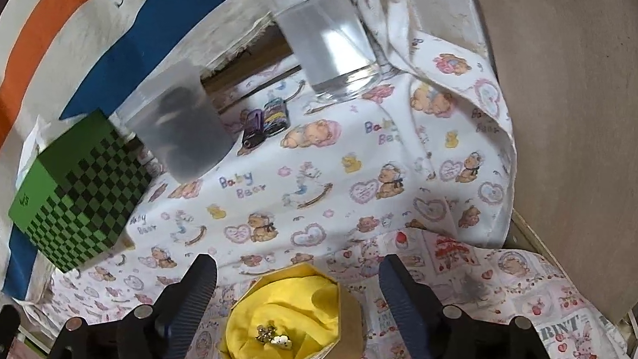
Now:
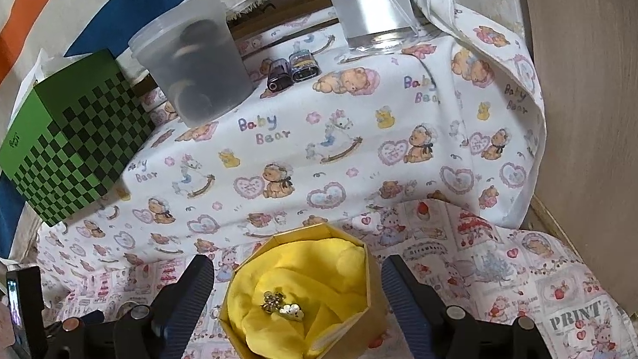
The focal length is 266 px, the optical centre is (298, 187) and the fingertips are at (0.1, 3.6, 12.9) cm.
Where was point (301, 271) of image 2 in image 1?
[288, 306]
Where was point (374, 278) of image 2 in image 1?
[347, 311]
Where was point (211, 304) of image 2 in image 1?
[215, 337]
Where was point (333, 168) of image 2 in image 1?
[311, 211]
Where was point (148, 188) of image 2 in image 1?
[150, 239]
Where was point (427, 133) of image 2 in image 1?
[395, 170]
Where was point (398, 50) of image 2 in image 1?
[359, 95]
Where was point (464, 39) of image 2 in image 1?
[421, 75]
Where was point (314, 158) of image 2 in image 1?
[291, 205]
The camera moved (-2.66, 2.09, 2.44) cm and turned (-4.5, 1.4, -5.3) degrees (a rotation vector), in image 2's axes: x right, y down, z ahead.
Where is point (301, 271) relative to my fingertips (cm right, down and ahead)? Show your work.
Match in image 1: (288, 306)
Lens distortion: small
With the camera's turn undone = (288, 306) rotated by (4.5, -1.4, 5.3) degrees = (272, 280)
Shift in x = 272 − 301 = -29 px
Pixels from centre = 272 − 298 = -26 px
Depth = (focal length × move right − pixels from centre × move ahead) ÷ shift = (266 × (-2.66) − (-26) × 2.44) ÷ (-29) = (-707.56 − (-63.44)) ÷ (-29) = -644.12 ÷ (-29) = 22.2 cm
Right of the camera ≈ 0.2 cm
Down from the camera ≈ 7.3 cm
From the fingertips = (right, down, depth) − fingertips = (0.2, 7.3, 22.2) − (0.1, 3.6, 12.9) = (0.1, 3.7, 9.3) cm
Between the fingers? no
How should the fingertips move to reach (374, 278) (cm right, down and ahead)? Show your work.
Match in image 1: (347, 311)
Lens distortion: small
With the camera's turn undone = (347, 311) rotated by (4.5, -1.4, 5.3) degrees = (329, 290)
Shift in x = 329 − 374 = -45 px
Pixels from centre = 329 − 298 = 31 px
Depth = (focal length × move right − pixels from centre × move ahead) ÷ shift = (266 × (-2.66) − 31 × 2.44) ÷ (-45) = (-707.56 − 75.64) ÷ (-45) = -783.2 ÷ (-45) = 17.4 cm
Right of the camera ≈ 5.4 cm
Down from the camera ≈ 6.4 cm
From the fingertips = (right, down, depth) − fingertips = (5.4, 6.4, 17.4) − (0.1, 3.6, 12.9) = (5.3, 2.8, 4.5) cm
Between the fingers? no
